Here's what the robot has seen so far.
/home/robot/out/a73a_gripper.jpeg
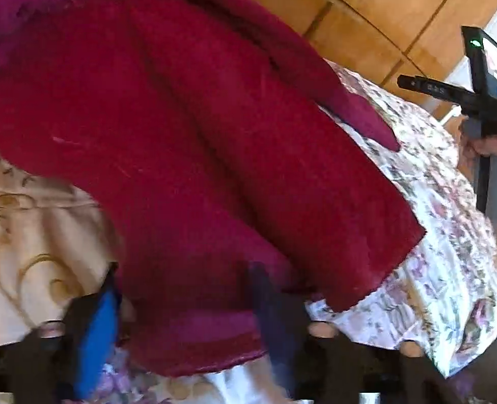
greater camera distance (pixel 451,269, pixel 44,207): pixel 451,269
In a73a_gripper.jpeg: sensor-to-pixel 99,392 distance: 90 millimeters
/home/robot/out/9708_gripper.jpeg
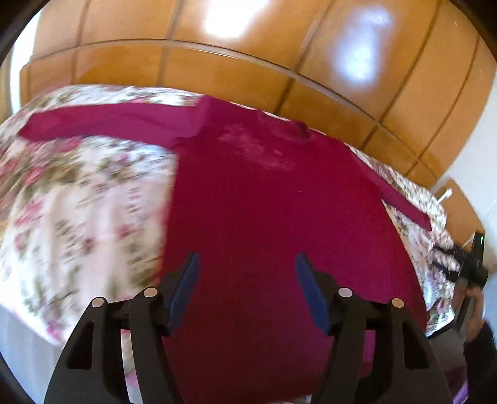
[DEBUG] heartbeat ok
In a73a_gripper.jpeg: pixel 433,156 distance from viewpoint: 764 millimeters
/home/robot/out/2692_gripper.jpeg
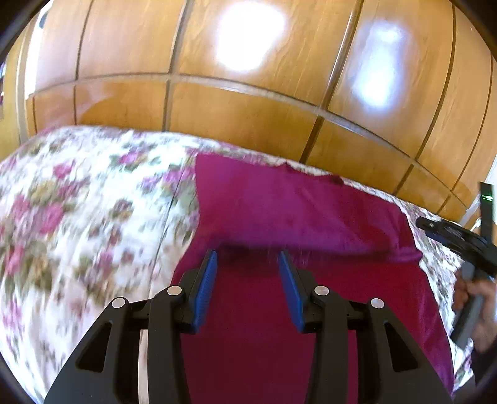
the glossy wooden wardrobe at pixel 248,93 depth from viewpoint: 396 millimeters
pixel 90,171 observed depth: 236 millimeters
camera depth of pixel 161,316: 59 millimeters
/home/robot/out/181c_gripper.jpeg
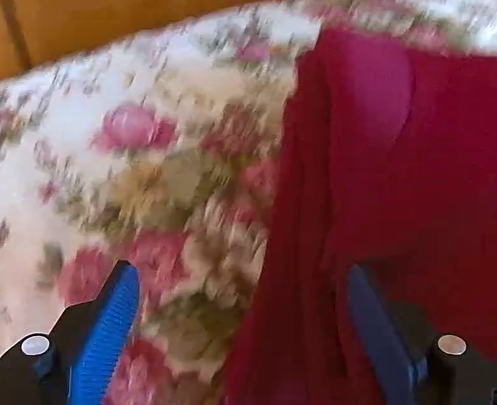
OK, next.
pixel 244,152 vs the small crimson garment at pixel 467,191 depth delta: 116 millimeters
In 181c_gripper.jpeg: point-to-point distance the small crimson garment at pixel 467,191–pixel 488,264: 33 millimeters
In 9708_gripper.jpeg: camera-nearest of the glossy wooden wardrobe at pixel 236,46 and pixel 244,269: pixel 244,269
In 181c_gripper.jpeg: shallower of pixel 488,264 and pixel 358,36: pixel 488,264
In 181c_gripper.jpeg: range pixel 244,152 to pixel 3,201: 175 millimeters
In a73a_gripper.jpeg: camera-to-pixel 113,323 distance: 92 millimeters
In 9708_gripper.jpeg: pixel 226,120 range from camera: 326 millimeters
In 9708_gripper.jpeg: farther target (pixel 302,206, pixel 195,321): pixel 302,206
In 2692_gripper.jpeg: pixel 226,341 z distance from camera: 126 millimeters
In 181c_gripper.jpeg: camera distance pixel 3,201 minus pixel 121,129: -47 millimeters
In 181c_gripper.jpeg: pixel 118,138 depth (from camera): 277 millimeters
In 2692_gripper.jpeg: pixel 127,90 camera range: 376 millimeters
